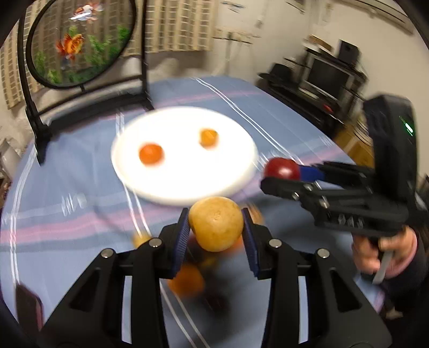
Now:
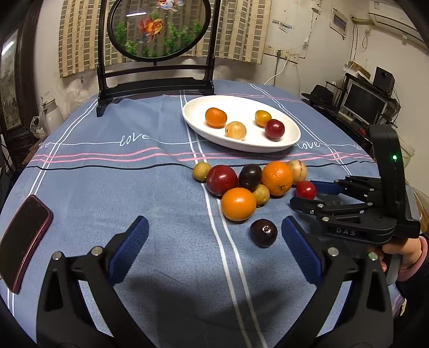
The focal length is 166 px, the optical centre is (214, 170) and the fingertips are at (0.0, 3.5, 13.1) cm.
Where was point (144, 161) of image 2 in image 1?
[86, 229]
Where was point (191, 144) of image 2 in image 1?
[128, 194]
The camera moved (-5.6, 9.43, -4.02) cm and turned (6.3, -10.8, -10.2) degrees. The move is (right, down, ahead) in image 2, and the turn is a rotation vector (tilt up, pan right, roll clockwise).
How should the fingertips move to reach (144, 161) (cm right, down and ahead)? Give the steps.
Match in image 1: (86, 229)
Lens distortion: too large to triangulate
Depth ≈ 23.4 cm
Right of the camera ≈ -10.5 cm
Down from the camera ≈ -1.4 cm
From the fingertips = (right, down, depth) − fingertips = (-10.5, -1.4, 23.4) − (0.0, 3.5, 13.1) = (-10.5, -4.9, 10.3) cm
Would closing now pinch that exact spot? no
